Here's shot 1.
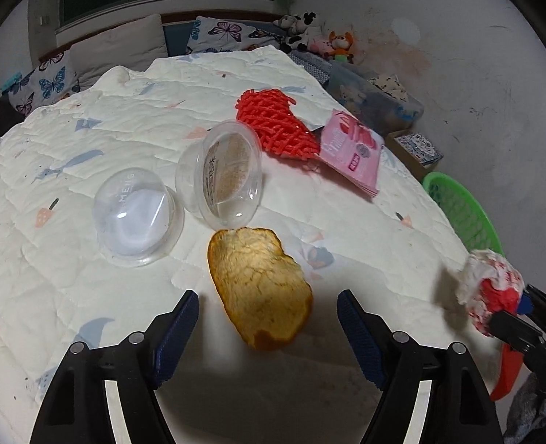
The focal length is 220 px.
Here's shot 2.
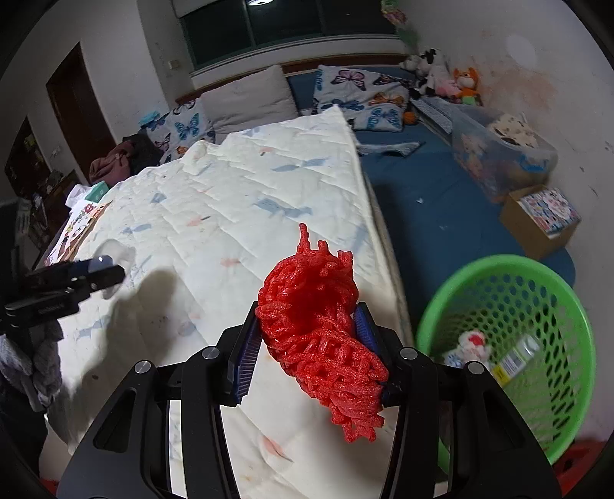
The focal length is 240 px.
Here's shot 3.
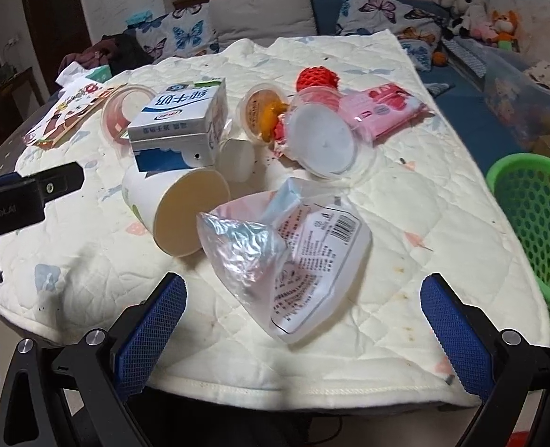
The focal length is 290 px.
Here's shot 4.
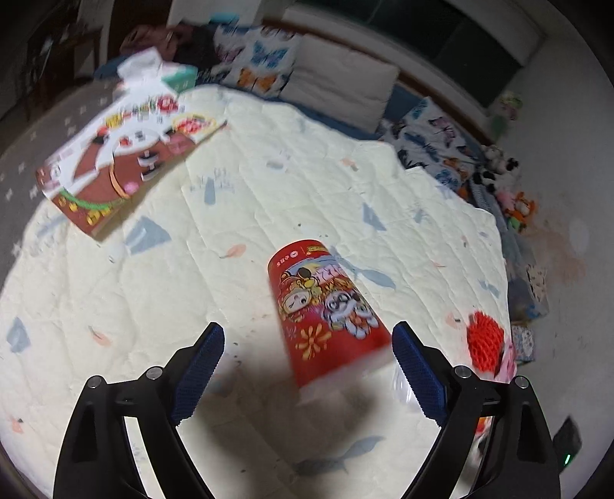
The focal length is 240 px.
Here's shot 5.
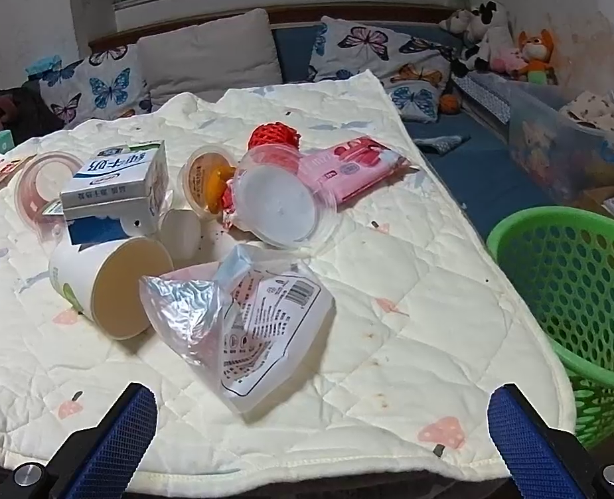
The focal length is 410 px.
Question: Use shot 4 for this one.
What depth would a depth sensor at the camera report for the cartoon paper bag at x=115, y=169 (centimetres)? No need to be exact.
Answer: The depth is 20 centimetres.

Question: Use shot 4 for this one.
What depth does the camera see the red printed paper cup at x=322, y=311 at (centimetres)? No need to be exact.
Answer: The depth is 15 centimetres.

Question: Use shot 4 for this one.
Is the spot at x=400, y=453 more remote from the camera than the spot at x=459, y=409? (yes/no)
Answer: Yes

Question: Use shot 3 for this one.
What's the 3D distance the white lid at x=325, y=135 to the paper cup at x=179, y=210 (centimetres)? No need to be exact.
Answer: Approximately 15 centimetres.

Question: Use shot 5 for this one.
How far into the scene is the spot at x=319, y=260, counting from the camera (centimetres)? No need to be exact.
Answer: 32 centimetres, roughly.

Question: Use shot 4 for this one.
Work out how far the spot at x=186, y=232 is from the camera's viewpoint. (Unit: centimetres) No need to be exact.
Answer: It's 21 centimetres away.

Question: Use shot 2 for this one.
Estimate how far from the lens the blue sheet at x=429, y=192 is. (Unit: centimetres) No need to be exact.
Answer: 72 centimetres or so.

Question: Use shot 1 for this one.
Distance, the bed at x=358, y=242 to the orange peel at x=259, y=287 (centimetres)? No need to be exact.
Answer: Straight line: 10 centimetres.

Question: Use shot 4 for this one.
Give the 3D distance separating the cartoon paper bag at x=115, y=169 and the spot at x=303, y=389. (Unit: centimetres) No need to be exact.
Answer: The distance is about 30 centimetres.

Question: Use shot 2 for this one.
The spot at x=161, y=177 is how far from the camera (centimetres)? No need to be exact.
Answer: Looks like 48 centimetres.

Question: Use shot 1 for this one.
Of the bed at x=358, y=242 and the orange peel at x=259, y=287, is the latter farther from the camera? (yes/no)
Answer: No

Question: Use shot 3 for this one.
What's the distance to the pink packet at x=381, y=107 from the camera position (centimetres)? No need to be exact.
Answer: Approximately 30 centimetres.

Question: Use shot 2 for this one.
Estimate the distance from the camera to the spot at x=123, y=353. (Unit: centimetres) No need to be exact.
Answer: It's about 18 centimetres away.

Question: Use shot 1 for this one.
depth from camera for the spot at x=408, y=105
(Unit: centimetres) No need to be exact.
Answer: About 72 centimetres.

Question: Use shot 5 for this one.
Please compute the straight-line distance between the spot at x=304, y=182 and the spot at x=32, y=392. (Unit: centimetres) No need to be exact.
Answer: Approximately 29 centimetres.

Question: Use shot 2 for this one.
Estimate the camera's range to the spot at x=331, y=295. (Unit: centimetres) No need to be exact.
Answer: Roughly 10 centimetres.

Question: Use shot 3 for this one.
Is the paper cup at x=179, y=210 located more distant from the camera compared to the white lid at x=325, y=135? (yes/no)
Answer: No

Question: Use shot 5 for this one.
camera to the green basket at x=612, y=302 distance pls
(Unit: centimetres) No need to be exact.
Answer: Close to 42 centimetres.

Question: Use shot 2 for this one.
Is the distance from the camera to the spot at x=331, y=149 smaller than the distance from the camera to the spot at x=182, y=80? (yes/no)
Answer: Yes

